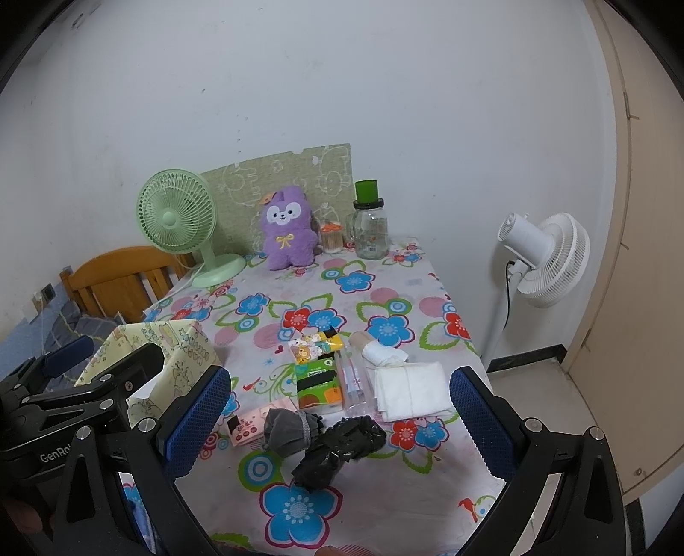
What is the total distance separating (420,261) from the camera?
59.8 cm

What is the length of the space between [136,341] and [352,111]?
27.73 inches

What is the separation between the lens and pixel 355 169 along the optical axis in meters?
0.651

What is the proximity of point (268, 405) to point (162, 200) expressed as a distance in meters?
0.491

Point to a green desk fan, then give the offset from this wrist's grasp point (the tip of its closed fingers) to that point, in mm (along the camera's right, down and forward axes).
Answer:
[175, 223], offset (-369, -194, 366)

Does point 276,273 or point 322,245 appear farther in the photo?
point 322,245

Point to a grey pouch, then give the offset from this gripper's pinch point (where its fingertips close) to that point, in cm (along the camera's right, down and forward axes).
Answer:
(291, 430), offset (-5.1, 10.4, 11.1)

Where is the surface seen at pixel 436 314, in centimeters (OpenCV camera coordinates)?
(16.4, 3.6, 42.6)

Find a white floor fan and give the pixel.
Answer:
[543,257]

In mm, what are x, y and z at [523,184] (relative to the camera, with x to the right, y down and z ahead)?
(576, -339, 630)

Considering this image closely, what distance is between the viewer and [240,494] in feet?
0.678

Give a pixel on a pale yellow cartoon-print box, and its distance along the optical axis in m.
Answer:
(188, 342), 0.299 m

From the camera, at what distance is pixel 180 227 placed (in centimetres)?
50.6

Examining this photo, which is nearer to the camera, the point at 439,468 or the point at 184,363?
the point at 439,468

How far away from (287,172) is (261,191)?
0.304 ft

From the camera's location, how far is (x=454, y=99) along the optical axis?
523 mm

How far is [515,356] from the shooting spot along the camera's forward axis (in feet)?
3.419

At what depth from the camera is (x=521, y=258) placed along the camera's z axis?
1.953ft

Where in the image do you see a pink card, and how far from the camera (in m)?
(250,424), 0.278 m

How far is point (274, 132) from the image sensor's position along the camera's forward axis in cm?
59.5

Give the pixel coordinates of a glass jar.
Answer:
[370, 231]

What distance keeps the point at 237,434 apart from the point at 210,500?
9.3 centimetres

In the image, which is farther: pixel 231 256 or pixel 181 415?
pixel 231 256
